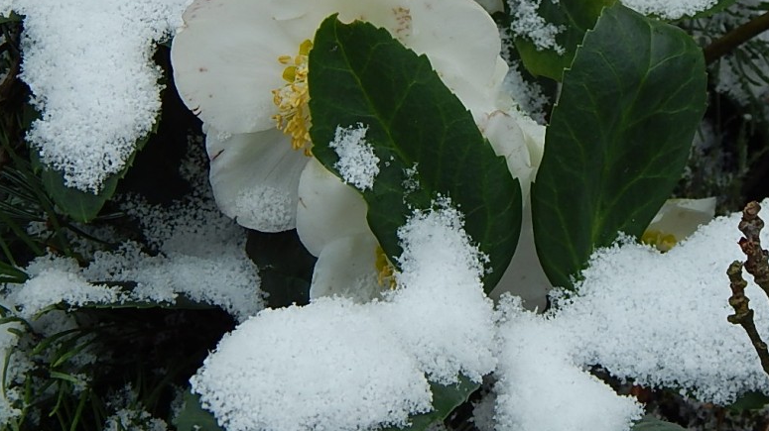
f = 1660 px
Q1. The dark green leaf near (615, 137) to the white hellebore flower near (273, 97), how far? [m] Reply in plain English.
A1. The dark green leaf near (615, 137) and the white hellebore flower near (273, 97) are 0.073m apart.

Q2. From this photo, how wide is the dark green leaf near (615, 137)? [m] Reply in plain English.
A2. A grasp on the dark green leaf near (615, 137) requires a jaw opening of about 0.030m.

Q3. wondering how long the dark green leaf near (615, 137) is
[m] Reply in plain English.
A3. The true length of the dark green leaf near (615, 137), not its pixel size, is 0.059m.

